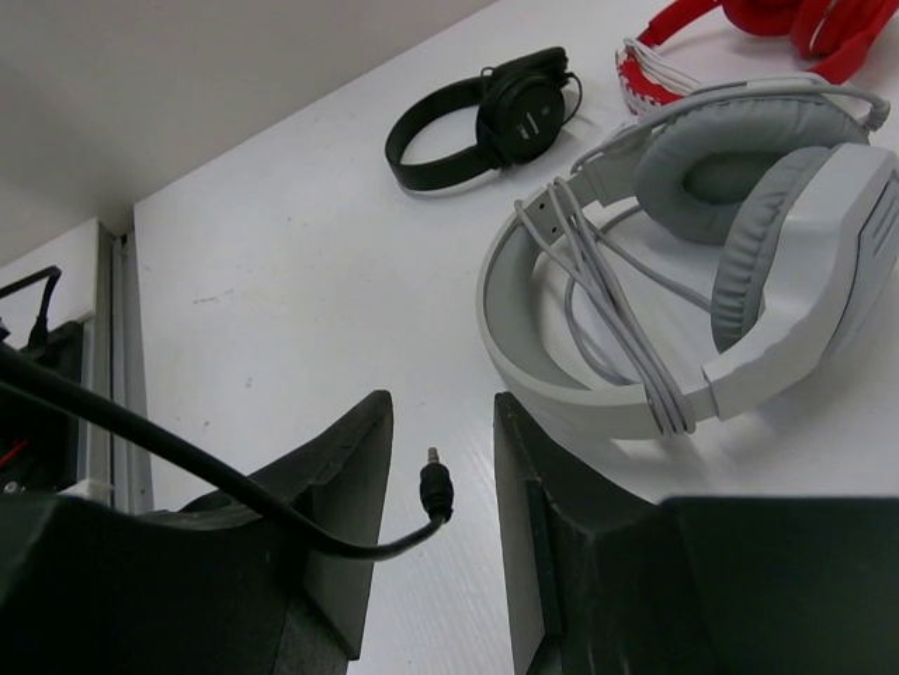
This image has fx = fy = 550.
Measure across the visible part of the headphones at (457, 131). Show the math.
True size ≈ 16.6 cm
Opposite edges: (387, 155), (563, 97)
Apparent size = √((563 - 387)² + (155 - 97)²) = 185 px
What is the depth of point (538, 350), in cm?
29.5
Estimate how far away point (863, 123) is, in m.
0.27
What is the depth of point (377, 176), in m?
0.52
